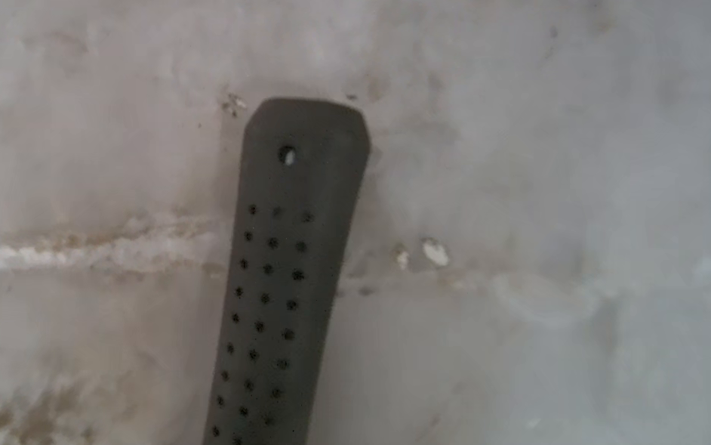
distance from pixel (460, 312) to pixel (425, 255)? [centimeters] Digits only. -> 1.1
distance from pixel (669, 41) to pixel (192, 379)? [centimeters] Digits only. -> 10.2
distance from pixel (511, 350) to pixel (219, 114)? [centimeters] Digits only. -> 6.8
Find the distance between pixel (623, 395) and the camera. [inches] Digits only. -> 3.9
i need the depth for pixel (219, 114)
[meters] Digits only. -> 0.098
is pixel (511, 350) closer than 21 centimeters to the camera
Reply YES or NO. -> YES
